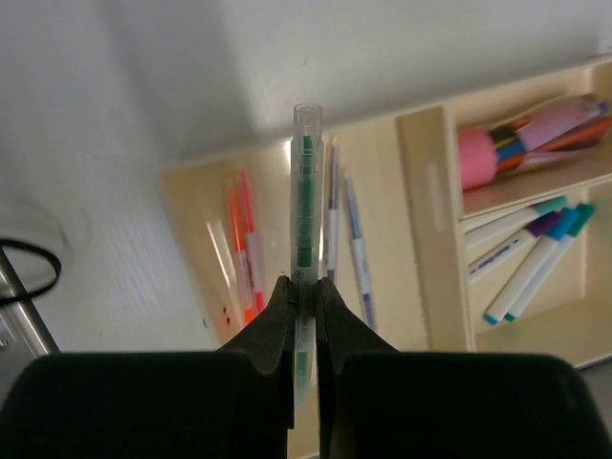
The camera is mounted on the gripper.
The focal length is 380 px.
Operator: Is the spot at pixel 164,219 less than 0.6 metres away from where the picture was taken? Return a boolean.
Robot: true
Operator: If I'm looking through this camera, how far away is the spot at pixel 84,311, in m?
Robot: Somewhere near 0.280 metres.
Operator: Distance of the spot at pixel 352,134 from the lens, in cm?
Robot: I'd say 27.3 centimetres.
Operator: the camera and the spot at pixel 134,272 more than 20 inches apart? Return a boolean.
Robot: false
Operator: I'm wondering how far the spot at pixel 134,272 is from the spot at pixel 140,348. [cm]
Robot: roughly 6.6 centimetres
